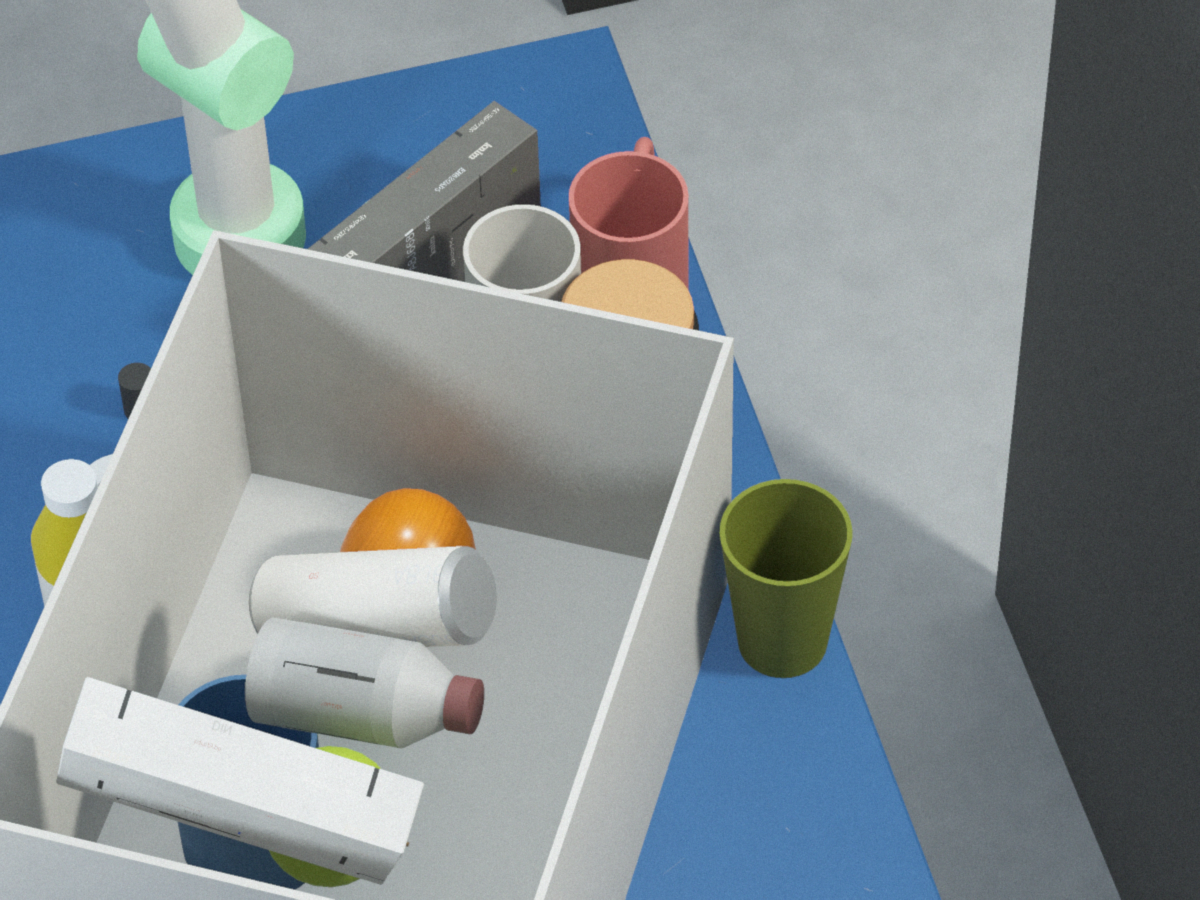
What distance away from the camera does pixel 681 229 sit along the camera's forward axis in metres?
2.446

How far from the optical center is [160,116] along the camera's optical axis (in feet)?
12.038

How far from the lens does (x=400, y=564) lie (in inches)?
85.58

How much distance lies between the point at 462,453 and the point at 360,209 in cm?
18.2

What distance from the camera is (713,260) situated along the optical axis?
355.4 centimetres

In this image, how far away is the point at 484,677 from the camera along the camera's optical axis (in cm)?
234.0

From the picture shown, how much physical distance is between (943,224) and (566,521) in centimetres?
125.9

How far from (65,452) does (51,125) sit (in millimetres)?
1263

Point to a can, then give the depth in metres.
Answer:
(381,593), 2.172 metres

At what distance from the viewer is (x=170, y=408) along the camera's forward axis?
2240mm

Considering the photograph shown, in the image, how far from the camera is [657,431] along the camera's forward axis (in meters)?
2.288

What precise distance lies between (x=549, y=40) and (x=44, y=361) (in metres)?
0.406

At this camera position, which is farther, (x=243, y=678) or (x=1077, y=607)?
(x=1077, y=607)

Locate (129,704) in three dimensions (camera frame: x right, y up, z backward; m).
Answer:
(-0.234, -0.127, -2.020)

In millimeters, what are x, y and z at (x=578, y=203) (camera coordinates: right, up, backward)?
(-13, 150, -2472)

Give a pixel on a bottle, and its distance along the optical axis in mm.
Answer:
(356,685), 2145 mm

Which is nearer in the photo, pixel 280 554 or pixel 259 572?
pixel 259 572

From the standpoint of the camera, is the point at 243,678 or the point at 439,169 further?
the point at 439,169

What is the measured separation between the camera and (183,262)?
252.8 cm
